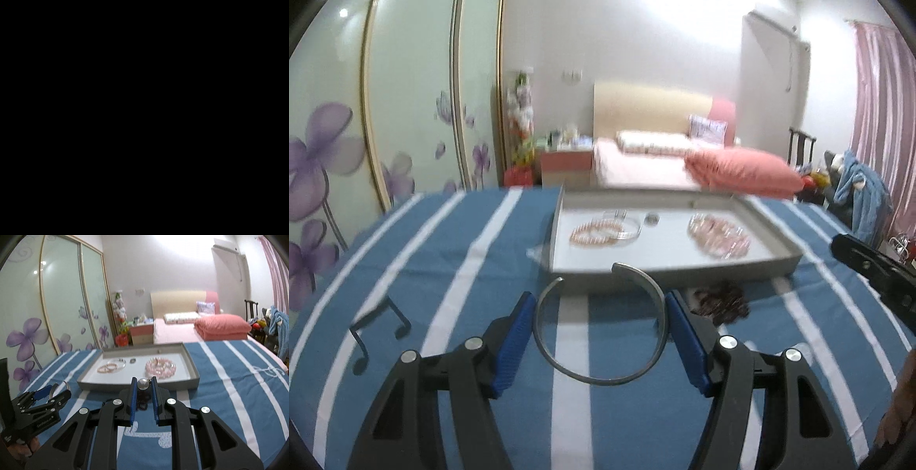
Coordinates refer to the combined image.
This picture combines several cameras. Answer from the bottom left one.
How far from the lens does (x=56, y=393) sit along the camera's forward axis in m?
0.272

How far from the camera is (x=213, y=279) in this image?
1.704m

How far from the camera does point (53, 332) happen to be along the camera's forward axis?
0.844 meters

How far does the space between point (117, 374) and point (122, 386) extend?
0.305 feet

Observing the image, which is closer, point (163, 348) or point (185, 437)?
point (185, 437)

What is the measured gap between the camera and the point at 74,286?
1.094m

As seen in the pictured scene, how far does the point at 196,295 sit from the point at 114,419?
2.448 metres

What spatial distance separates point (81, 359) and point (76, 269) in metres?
1.540

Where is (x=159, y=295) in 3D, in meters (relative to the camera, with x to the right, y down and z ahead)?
(0.302, -1.129, 2.020)

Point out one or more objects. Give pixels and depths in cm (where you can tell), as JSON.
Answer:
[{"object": "small ring", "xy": [133, 360]}, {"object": "pink bead bracelet", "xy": [106, 369]}, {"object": "round pearl bead", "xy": [142, 384], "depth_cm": 12.0}, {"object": "thin silver bangle", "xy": [119, 364]}]

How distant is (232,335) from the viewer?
1.000 m

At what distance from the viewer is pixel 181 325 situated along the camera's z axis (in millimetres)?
1693

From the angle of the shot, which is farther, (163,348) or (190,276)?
(190,276)

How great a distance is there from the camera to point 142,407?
0.221 metres

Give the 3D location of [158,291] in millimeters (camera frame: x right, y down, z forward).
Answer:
(283, -1243, 2033)

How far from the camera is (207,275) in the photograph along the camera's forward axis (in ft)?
5.559

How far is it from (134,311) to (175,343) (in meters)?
2.066

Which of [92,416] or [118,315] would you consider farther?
[118,315]
